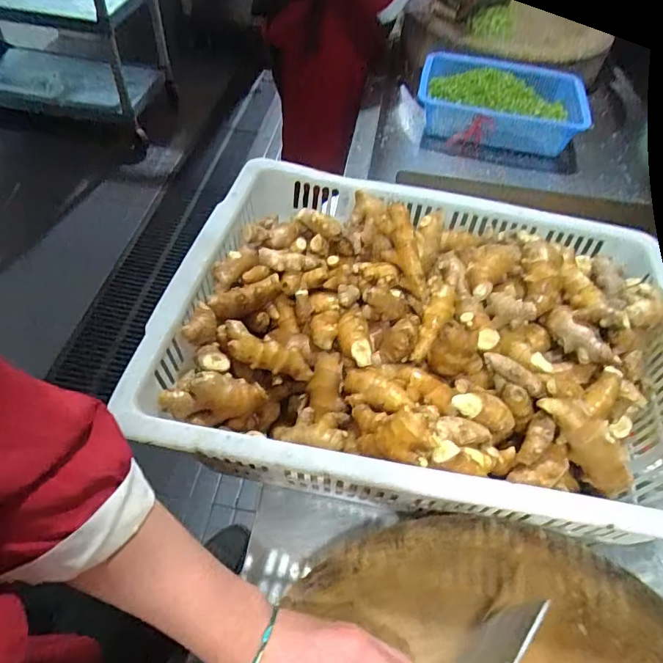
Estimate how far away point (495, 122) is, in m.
0.853
